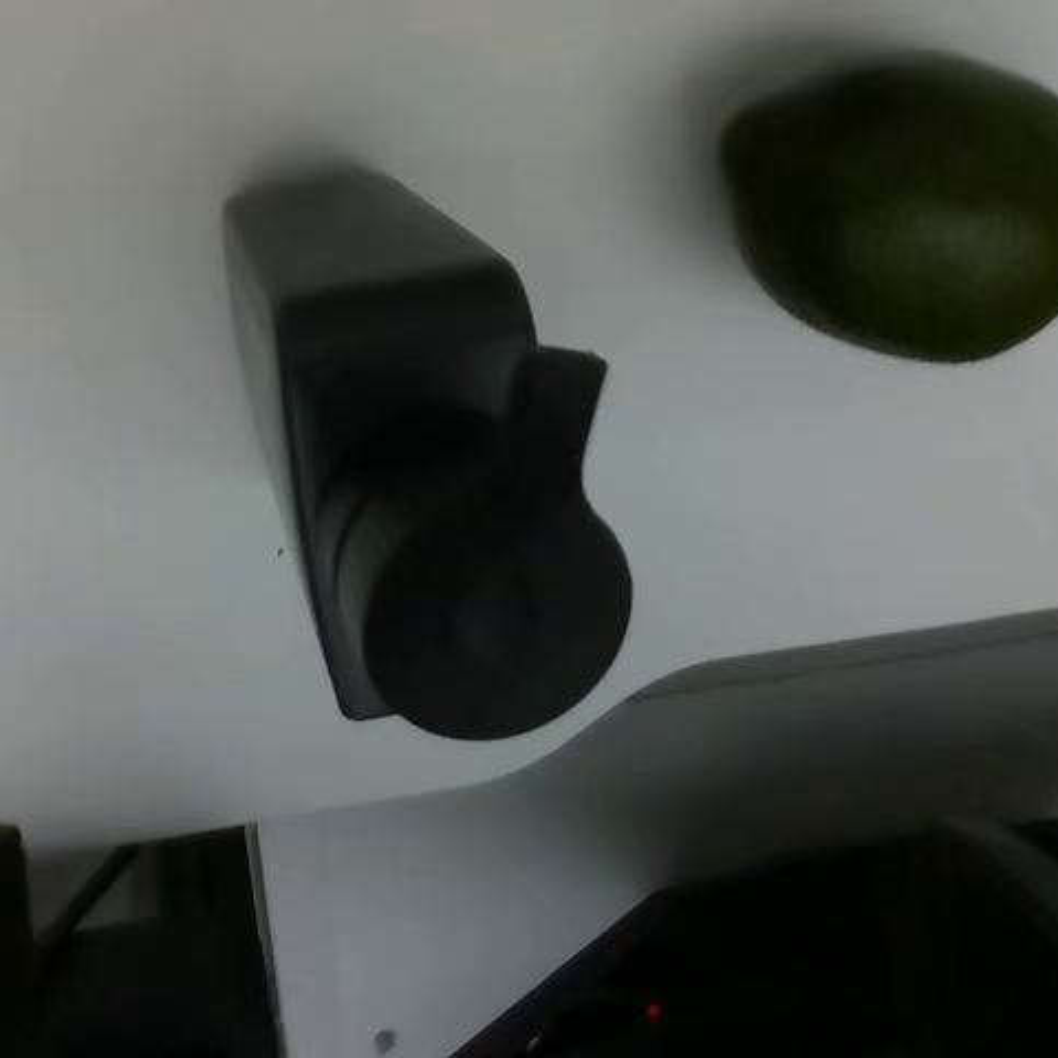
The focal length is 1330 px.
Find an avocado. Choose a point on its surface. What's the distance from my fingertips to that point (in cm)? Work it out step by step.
Where the fingertips would meet: at (469, 862), depth ~ 12.4 cm
Avocado: at (918, 210), depth ~ 24.7 cm
Ahead = object depth - fingertip depth = 24.7 - 12.4 = 12.3 cm
Right of the fingertips ~ 8.5 cm
Down from the fingertips ~ -9.0 cm
Straight-line distance = sqrt(ahead**2 + right**2 + down**2) = sqrt(12.3**2 + 8.5**2 + (-9.0)**2) = 17.5 cm
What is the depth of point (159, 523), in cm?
29.5
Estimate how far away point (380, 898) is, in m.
0.374
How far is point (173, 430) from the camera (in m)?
0.287
